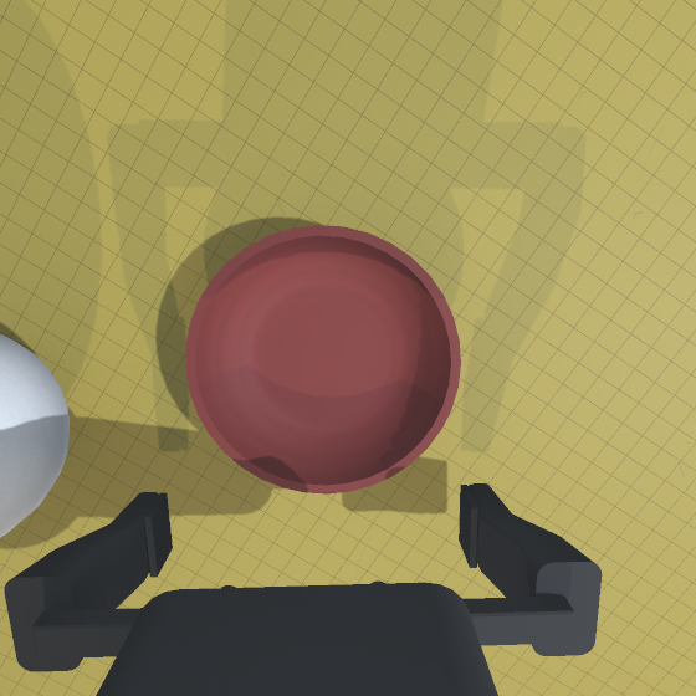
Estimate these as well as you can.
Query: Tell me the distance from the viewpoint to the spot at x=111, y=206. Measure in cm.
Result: It's roughly 16.4 centimeters from the lens.
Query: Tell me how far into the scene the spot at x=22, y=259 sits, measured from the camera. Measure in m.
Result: 0.167 meters, roughly.
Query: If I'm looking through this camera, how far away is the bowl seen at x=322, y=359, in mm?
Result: 170 millimeters.
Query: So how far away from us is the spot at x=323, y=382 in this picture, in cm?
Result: Depth: 17.1 centimeters.
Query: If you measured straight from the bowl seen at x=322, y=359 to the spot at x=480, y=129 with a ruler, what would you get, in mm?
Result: ~88 millimeters
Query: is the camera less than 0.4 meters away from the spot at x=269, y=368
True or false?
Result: true
